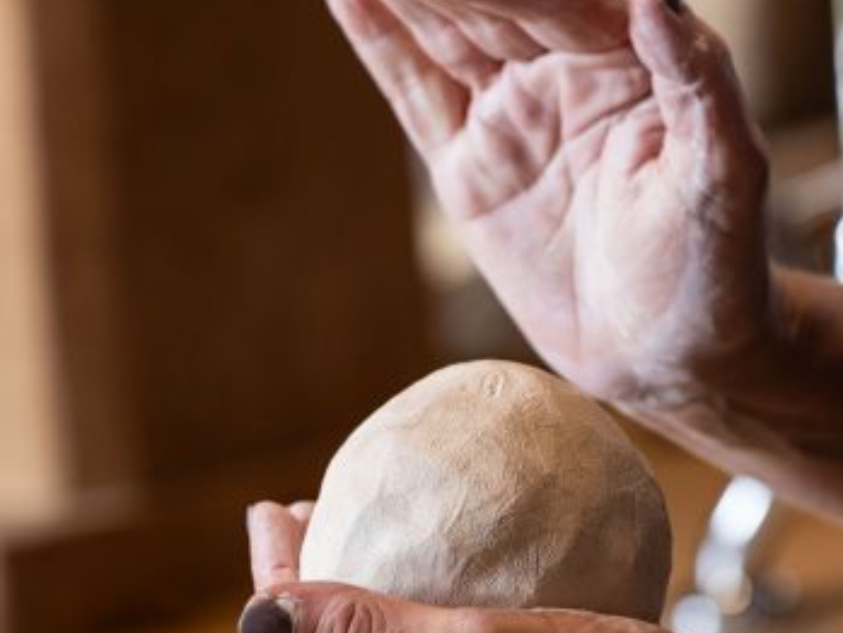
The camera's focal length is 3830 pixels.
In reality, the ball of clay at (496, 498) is 10.0 centimetres wide.
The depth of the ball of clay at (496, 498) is 111.7 centimetres.
